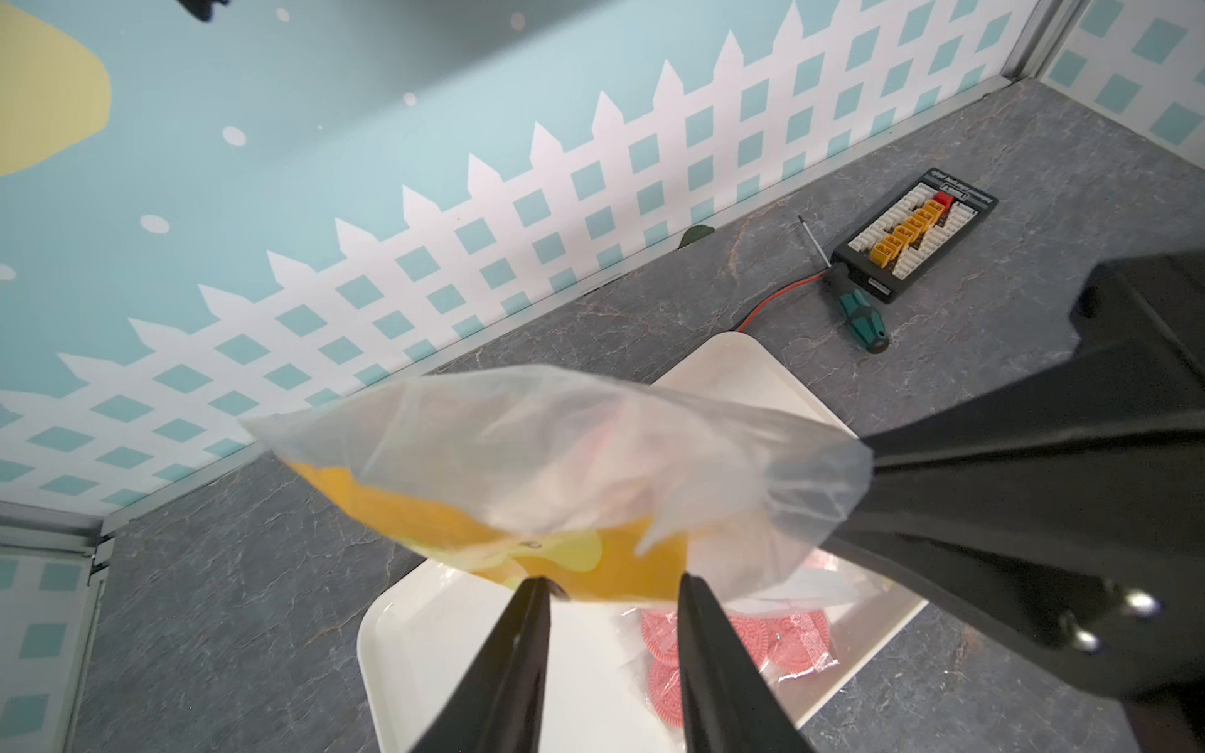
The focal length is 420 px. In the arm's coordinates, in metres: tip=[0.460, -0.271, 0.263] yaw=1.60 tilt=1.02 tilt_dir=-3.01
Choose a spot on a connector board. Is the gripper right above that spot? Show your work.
Connector board: pixel (912, 233)
Going straight down, the gripper lands at: (608, 603)
Error right in the image: about 0.248 m
Error up in the image: about 0.289 m
Image right, in the arm's axes = (cos(yaw), sin(yaw)) = (cos(1.60), sin(1.60)) = (-0.029, 1.000)
Image up, in the arm's axes = (-sin(yaw), cos(yaw)) = (-1.000, -0.029)
Move = error right * image right + error up * image up = 0.248 * (-0.029, 1.000) + 0.289 * (-1.000, -0.029) = (-0.296, 0.240) m
Goal = tip + move = (0.460, -0.271) + (-0.296, 0.240) = (0.164, -0.031) m
Distance to move = sqrt((-0.296)^2 + 0.240^2) = 0.381 m
Lined up (within 0.02 m)? 0.381 >= 0.02, so no
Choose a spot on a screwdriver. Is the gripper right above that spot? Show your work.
Screwdriver: pixel (854, 306)
Going straight down, the gripper lands at: (608, 603)
Error right in the image: about 0.180 m
Error up in the image: about 0.223 m
Image right, in the arm's axes = (cos(yaw), sin(yaw)) = (cos(1.60), sin(1.60)) = (-0.029, 1.000)
Image up, in the arm's axes = (-sin(yaw), cos(yaw)) = (-1.000, -0.029)
Move = error right * image right + error up * image up = 0.180 * (-0.029, 1.000) + 0.223 * (-1.000, -0.029) = (-0.228, 0.174) m
Goal = tip + move = (0.460, -0.271) + (-0.228, 0.174) = (0.232, -0.097) m
Distance to move = sqrt((-0.228)^2 + 0.174^2) = 0.287 m
Lined up (within 0.02 m)? 0.287 >= 0.02, so no
